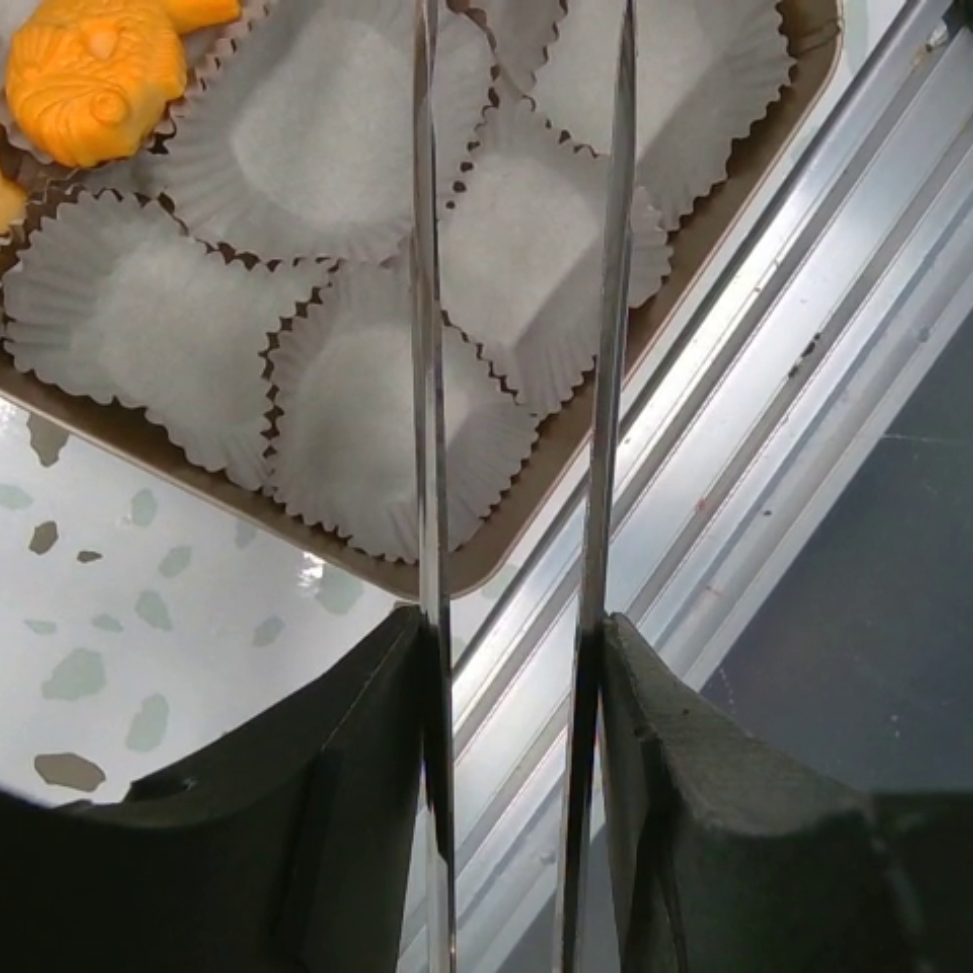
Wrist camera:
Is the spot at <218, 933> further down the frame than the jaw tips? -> Yes.
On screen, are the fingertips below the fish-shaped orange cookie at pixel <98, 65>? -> Yes.
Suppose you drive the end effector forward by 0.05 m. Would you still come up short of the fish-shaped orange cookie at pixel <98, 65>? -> Yes.
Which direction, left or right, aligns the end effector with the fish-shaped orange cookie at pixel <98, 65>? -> Left.
